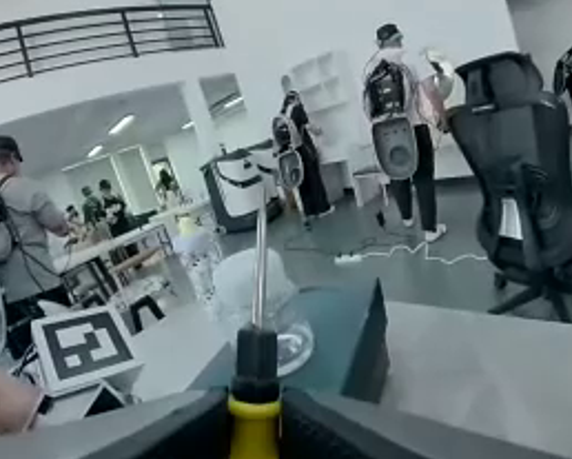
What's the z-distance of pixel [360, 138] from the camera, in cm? 399.2 cm
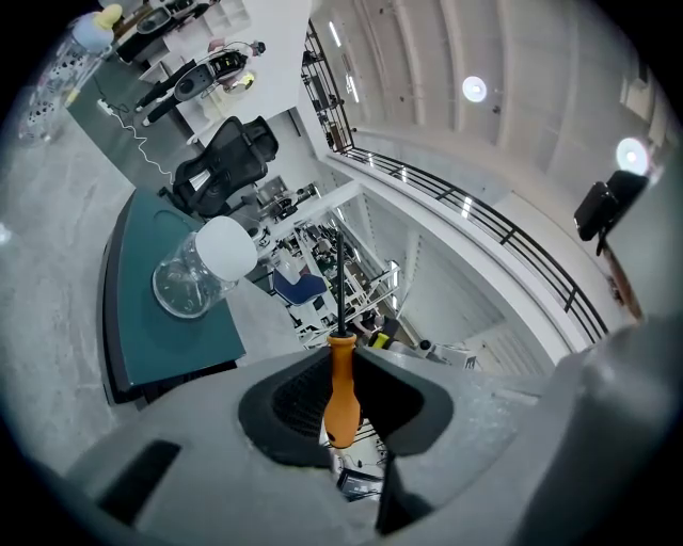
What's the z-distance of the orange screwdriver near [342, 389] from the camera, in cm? 9.5 cm
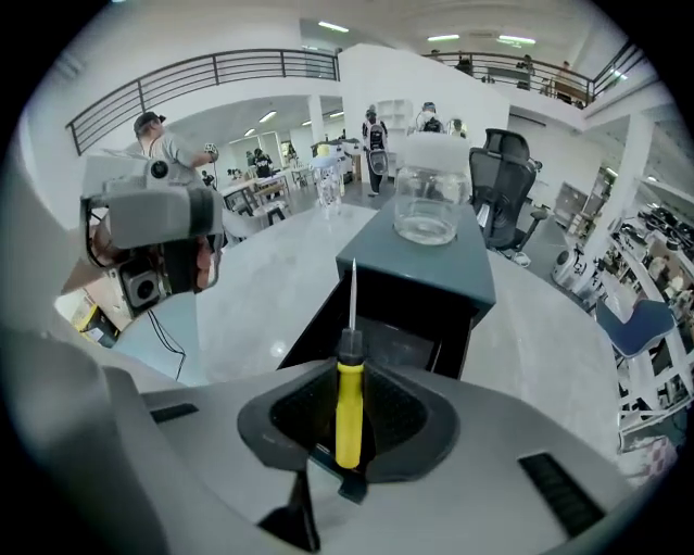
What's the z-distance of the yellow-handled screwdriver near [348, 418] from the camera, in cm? 9.7 cm
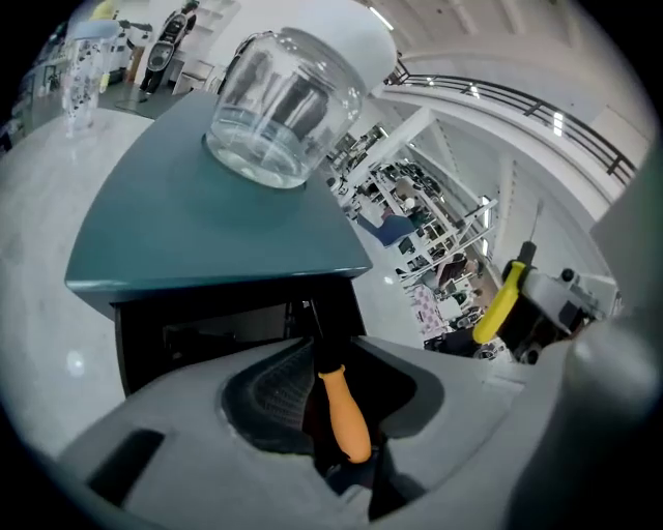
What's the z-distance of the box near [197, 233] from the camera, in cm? 4.3 cm
